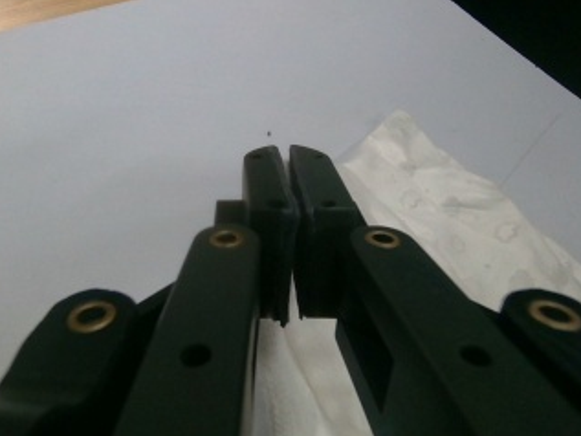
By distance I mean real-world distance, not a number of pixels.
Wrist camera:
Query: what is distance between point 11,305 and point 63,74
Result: 153 millimetres
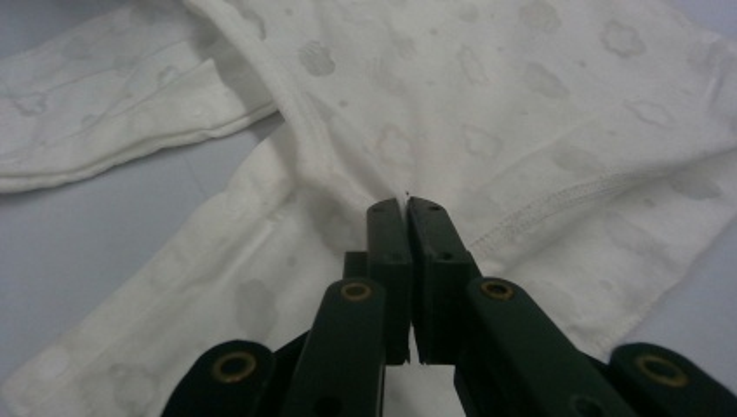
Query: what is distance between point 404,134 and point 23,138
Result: 170 millimetres
